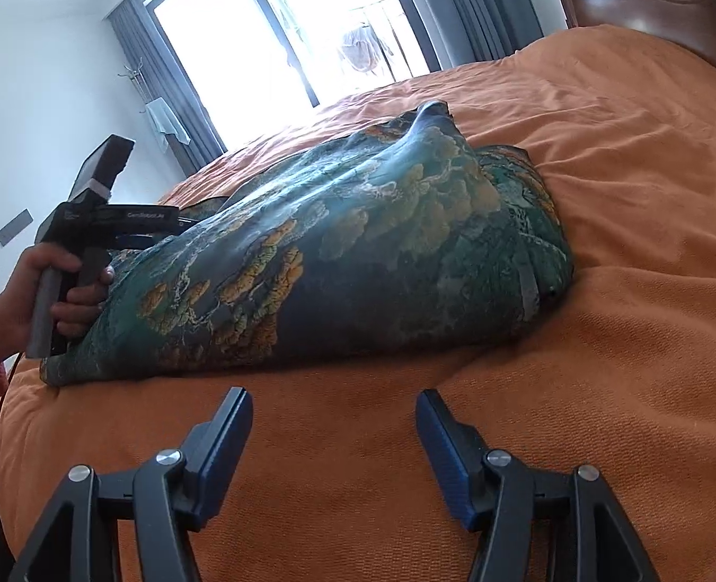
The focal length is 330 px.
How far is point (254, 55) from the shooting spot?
6.709 feet

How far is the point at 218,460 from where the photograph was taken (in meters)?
0.07

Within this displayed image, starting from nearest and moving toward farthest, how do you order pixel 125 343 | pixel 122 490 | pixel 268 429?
pixel 122 490 < pixel 268 429 < pixel 125 343

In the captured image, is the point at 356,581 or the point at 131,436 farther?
the point at 131,436

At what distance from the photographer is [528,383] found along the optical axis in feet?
0.33

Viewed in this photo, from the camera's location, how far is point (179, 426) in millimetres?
141

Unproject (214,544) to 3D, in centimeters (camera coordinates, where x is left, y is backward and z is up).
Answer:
(5.1, -8.5, -9.2)

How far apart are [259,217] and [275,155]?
49.5cm

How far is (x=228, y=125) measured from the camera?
8.014 feet

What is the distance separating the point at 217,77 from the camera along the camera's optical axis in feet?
7.05

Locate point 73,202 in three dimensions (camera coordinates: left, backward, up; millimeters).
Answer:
(242, -197, 81)

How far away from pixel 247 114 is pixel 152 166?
2.961ft

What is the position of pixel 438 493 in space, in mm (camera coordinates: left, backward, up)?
(-26, -86, -62)

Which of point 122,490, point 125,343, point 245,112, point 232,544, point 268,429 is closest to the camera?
point 122,490

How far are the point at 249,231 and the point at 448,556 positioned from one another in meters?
0.18

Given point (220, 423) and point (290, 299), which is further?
point (290, 299)

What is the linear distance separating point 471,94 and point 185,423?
74.1 cm

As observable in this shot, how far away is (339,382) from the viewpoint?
0.449 feet

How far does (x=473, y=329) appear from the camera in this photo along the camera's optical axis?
4.95 inches

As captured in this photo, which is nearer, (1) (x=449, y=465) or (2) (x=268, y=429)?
(1) (x=449, y=465)

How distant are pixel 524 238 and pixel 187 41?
10.336ft

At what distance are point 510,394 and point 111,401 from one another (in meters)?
0.24

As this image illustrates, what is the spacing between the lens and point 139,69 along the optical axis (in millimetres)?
1719
